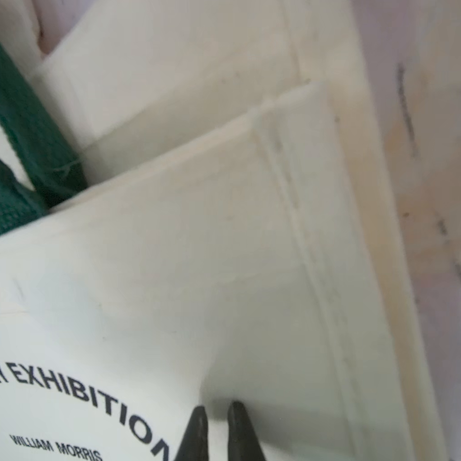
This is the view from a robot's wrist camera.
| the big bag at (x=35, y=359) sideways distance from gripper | 0.08 m left |
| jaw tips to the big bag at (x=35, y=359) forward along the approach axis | 0.03 m |
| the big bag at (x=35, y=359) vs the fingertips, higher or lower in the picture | higher |
